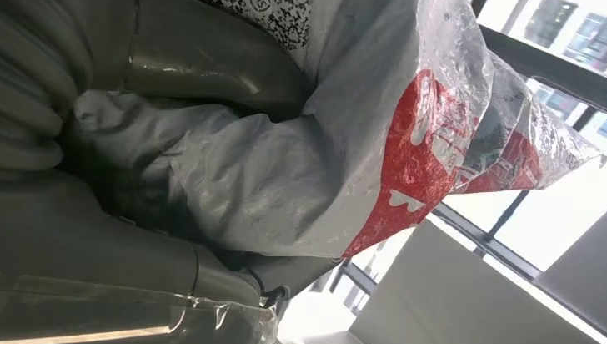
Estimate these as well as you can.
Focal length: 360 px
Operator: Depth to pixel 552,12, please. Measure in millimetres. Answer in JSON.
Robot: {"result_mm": 1700}
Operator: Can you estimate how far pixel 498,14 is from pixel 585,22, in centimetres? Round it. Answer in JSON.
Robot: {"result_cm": 38}
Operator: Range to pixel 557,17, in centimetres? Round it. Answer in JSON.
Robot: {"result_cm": 169}
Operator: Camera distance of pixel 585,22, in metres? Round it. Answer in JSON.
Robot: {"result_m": 1.62}
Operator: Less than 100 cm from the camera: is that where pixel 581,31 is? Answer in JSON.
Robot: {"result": false}
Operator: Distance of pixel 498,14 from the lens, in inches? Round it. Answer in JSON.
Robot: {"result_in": 70}
